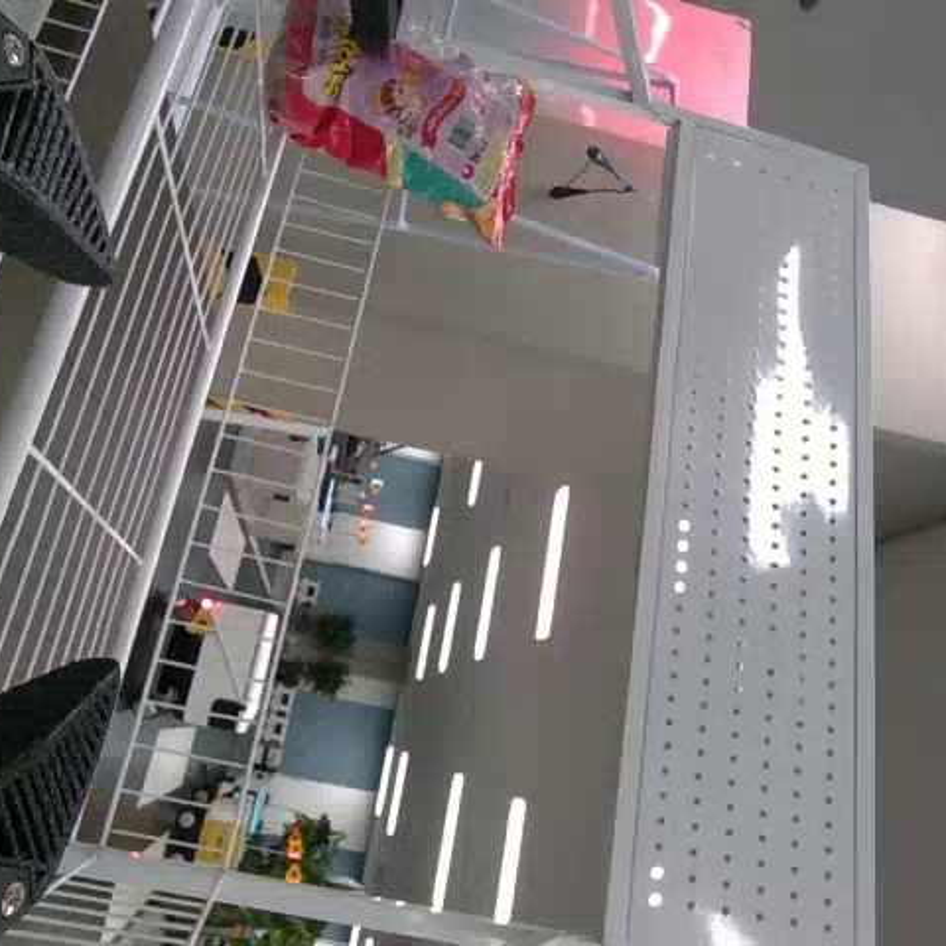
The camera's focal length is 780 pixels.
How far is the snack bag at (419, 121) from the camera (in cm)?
57.9
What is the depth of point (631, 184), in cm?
195.4
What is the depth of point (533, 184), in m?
1.918
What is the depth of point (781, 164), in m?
0.712
